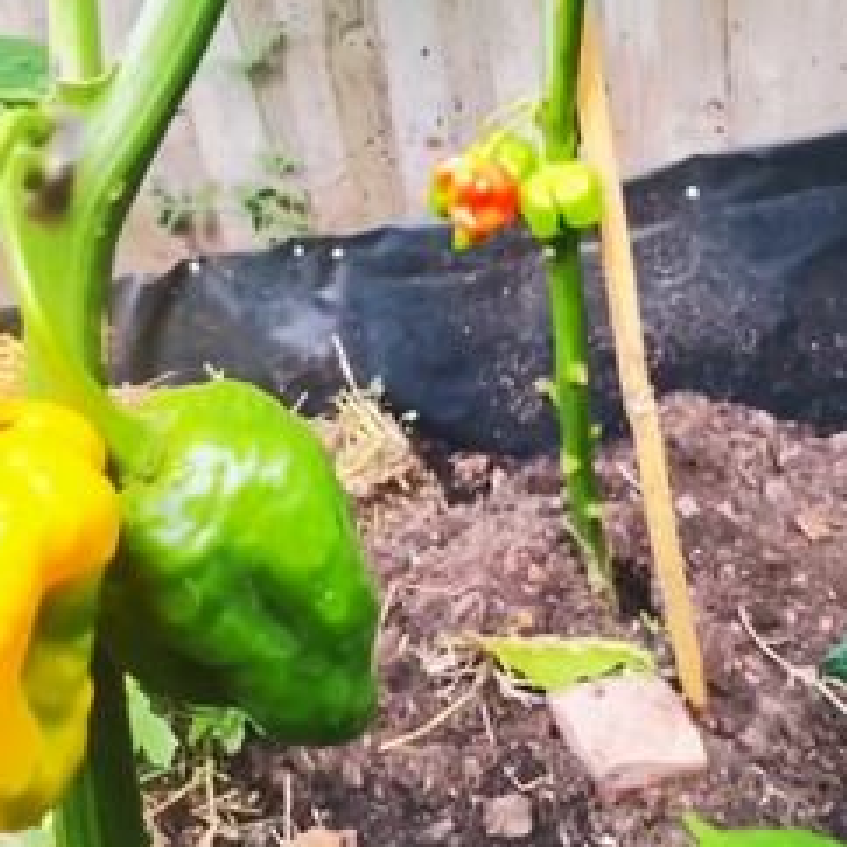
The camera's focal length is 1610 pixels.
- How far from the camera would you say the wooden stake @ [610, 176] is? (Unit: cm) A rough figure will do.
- Approximately 55 cm
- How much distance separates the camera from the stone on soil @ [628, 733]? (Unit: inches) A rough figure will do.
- Approximately 22 in
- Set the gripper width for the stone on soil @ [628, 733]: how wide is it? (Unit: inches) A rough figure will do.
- Approximately 2 in
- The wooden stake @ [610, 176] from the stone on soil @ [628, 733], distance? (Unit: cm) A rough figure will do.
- Approximately 20 cm
